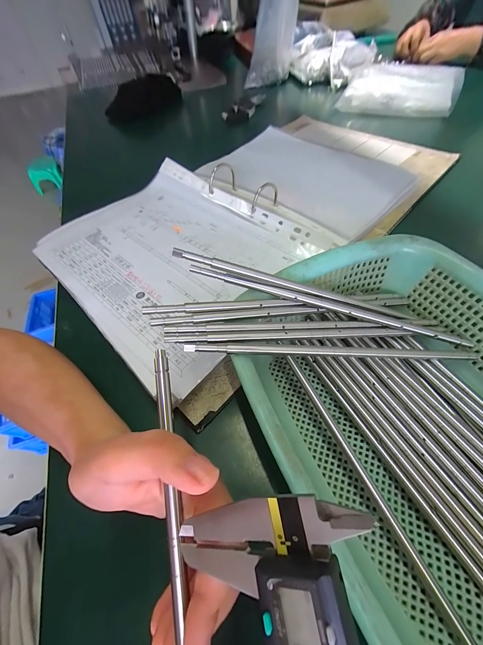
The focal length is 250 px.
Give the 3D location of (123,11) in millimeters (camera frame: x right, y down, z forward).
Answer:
(-660, -1731, 1412)

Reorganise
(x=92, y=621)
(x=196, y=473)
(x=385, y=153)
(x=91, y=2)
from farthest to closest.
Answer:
(x=91, y=2) → (x=385, y=153) → (x=92, y=621) → (x=196, y=473)

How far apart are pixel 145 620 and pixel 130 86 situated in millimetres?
984

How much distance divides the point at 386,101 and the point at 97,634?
0.99 metres

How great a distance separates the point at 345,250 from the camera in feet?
0.77

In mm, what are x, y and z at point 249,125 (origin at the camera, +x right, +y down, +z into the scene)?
(20, -480, 617)

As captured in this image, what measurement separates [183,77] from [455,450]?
1009 millimetres

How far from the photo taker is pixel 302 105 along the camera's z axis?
734mm

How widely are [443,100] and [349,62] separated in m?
0.30

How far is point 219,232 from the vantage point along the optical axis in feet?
1.10

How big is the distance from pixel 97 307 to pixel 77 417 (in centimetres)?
13.5

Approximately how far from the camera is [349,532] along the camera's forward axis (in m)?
0.09

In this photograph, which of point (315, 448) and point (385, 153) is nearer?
point (315, 448)

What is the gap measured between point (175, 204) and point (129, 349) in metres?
0.24

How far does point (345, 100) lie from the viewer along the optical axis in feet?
1.87

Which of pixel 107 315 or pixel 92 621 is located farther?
pixel 92 621

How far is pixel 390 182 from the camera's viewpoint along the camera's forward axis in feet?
1.32

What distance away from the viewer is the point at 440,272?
0.754 feet

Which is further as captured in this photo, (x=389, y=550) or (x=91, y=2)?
(x=91, y=2)

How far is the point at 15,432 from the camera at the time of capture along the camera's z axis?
2.242 feet

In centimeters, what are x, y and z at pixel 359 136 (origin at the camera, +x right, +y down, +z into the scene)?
(23.8, -37.7, 51.3)

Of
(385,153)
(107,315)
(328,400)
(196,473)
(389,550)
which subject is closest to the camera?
(196,473)

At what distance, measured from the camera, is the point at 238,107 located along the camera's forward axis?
594 millimetres
